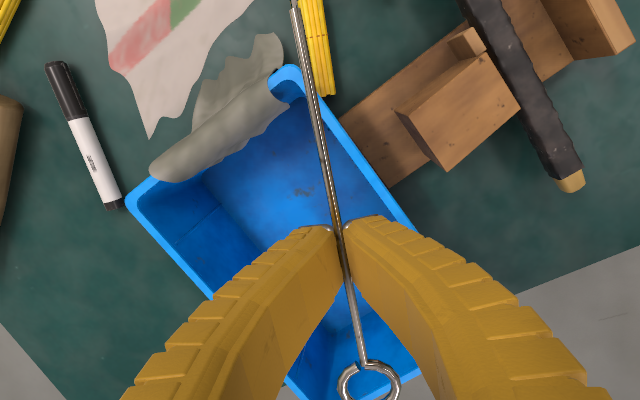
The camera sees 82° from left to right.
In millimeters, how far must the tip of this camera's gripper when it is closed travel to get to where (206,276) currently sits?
151

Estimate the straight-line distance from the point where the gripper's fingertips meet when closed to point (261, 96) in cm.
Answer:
11.8

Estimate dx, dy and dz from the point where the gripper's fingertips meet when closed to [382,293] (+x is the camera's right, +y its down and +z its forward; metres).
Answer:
(0.011, 0.009, -0.041)

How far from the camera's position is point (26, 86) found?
0.334 m

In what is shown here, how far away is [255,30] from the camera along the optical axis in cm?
30.9

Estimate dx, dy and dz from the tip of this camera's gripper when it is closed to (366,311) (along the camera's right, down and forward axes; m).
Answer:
(0.037, 0.090, 0.208)

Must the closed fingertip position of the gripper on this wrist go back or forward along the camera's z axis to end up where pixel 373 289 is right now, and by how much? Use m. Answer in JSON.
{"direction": "back", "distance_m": 0.033}

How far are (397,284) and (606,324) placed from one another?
147.4 centimetres

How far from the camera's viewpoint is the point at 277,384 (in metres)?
0.110

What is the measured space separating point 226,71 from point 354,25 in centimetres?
11.5

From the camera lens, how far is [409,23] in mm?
300

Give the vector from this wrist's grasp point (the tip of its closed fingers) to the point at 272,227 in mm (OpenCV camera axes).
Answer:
(-56, 3, 188)

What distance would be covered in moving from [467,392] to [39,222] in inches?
17.18

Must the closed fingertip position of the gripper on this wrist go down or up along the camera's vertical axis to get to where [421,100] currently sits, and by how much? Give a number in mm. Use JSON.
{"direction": "up", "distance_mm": 90}

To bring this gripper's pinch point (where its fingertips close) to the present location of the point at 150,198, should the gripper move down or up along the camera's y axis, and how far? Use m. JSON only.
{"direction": "up", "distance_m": 0.024}

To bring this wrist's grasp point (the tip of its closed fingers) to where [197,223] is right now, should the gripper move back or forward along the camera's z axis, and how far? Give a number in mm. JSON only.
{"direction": "forward", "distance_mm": 137}

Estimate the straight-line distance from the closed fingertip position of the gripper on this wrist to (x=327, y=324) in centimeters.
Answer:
23.9

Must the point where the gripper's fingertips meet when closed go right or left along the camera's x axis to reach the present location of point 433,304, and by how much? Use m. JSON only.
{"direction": "right", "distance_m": 0.018}

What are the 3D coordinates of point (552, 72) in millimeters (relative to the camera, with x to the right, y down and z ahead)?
(181, -99, 286)

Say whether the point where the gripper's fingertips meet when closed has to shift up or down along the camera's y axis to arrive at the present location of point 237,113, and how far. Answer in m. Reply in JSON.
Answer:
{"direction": "up", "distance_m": 0.078}
